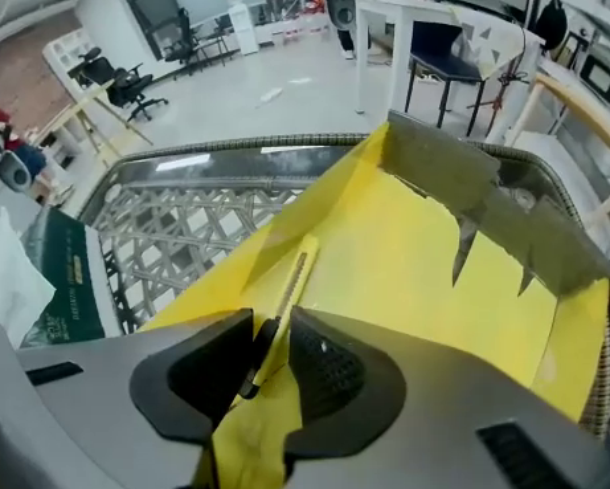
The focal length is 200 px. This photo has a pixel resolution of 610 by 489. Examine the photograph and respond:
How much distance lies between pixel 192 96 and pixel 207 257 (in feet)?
9.185

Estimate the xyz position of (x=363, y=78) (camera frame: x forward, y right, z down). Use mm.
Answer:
(991, 408, -1000)

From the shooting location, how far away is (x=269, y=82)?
64.18 inches

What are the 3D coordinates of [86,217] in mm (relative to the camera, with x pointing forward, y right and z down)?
(181, -308, -26)

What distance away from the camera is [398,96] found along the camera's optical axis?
0.701m

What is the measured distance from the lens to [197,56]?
7.359 feet

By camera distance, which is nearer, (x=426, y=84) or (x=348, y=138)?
(x=348, y=138)

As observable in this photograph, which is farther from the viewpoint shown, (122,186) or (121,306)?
(122,186)

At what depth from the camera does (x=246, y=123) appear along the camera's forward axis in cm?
131.8

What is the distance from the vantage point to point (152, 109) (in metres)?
1.857

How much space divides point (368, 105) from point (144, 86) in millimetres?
2576

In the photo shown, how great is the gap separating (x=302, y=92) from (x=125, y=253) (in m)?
1.855

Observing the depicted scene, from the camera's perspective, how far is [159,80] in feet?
8.410

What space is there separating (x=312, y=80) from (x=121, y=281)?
6.945 feet

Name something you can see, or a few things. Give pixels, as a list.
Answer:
- thin yellow utility knife (291,280)
- green carton (69,274)

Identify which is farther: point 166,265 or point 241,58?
point 241,58

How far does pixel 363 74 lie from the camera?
3.172ft

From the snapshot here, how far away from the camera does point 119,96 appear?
1.287 meters
